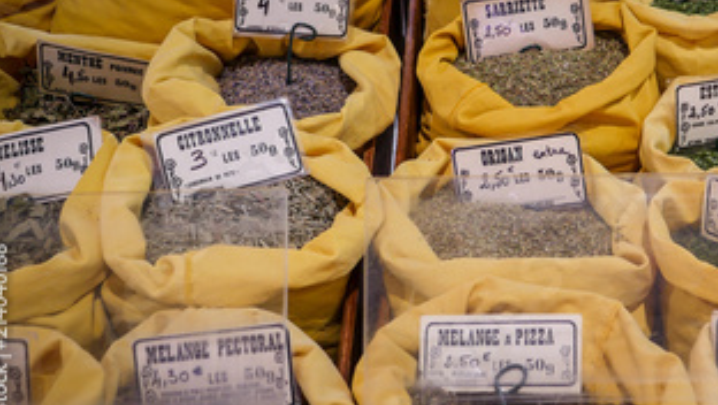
Tell me the distance from the viewpoint to the yellow burlap sack at [233, 261]. 102.3 cm
Would you mind estimating how wide the yellow burlap sack at [233, 261] is? 18.4 cm
